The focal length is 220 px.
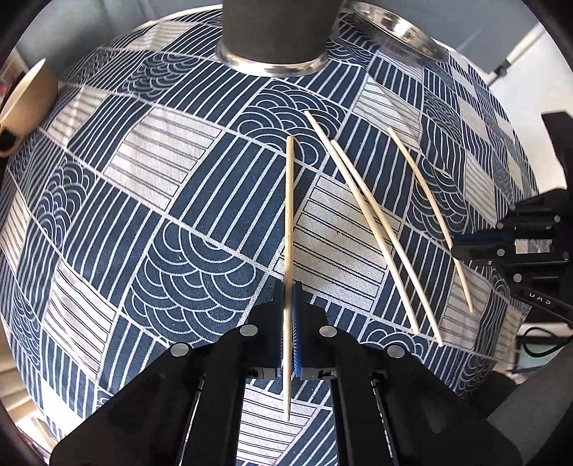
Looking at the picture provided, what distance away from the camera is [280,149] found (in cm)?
14.7

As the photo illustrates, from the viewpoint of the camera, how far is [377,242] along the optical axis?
0.143 meters

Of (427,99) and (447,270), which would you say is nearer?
(447,270)

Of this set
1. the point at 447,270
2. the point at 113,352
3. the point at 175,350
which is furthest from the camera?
the point at 447,270

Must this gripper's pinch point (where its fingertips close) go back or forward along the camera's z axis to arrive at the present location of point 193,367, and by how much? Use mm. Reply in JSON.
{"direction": "back", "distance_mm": 70}

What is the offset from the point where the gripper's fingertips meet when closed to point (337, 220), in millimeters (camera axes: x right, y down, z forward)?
(35, -43, 12)

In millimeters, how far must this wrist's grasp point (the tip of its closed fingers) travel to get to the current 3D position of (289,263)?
18

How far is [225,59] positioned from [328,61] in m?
0.107

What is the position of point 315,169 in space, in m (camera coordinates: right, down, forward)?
(0.021, -0.045, 0.148)

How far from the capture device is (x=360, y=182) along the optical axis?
0.486ft

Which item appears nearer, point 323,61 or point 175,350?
point 175,350

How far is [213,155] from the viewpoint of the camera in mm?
139

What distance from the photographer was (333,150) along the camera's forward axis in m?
0.149

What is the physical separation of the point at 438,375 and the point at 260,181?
0.224 metres

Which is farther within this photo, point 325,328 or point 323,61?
point 323,61

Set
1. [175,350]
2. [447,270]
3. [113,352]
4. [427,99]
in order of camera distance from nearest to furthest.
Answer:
[175,350]
[113,352]
[447,270]
[427,99]

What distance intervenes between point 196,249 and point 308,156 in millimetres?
98

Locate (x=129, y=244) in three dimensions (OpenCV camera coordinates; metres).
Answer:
(-0.101, 0.007, 0.118)

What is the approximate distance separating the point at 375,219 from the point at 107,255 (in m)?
0.188

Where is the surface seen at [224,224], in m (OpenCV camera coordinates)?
(-0.037, -0.006, 0.131)

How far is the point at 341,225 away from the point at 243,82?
14.6 cm

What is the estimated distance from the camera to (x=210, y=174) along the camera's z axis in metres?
0.135

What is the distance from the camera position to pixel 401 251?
5.64 inches

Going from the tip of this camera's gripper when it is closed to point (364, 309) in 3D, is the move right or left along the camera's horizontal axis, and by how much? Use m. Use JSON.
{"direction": "right", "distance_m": 0.052}

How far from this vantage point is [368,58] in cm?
19.5

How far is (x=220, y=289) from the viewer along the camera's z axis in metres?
0.123

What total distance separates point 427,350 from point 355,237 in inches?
4.61
